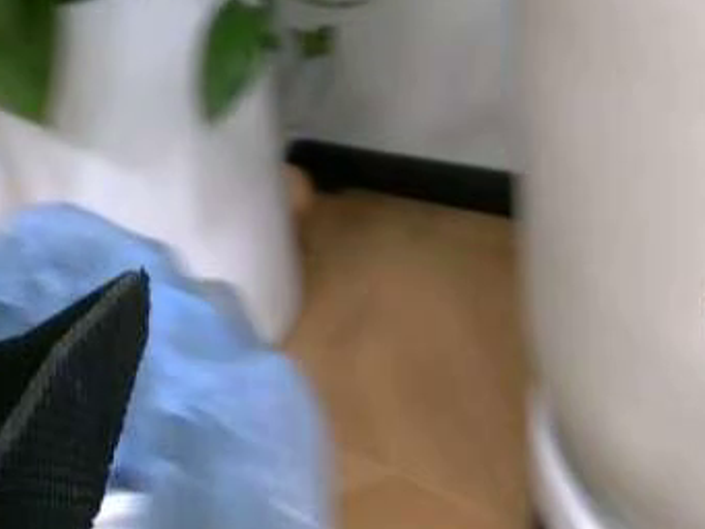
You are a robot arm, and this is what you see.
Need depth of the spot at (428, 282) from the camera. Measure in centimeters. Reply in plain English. Seen from the camera, the spot at (428, 282) lies at a depth of 100.2 centimeters.
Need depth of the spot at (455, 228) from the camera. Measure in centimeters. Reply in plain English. Seen from the camera, the spot at (455, 228) lies at a depth of 108.3 centimeters.
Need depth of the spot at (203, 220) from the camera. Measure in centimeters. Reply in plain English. Seen from the camera, the spot at (203, 220) lies at a depth of 82.4 centimeters.
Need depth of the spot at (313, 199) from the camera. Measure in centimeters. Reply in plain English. Seen from the camera, the spot at (313, 199) lies at a depth of 123.9 centimeters.
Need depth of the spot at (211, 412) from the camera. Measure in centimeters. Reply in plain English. Seen from the camera, the spot at (211, 412) lies at a depth of 22.1 centimeters.
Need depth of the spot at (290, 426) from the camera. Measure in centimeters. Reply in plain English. Seen from the camera, the spot at (290, 426) lies at a depth of 22.7 centimeters.
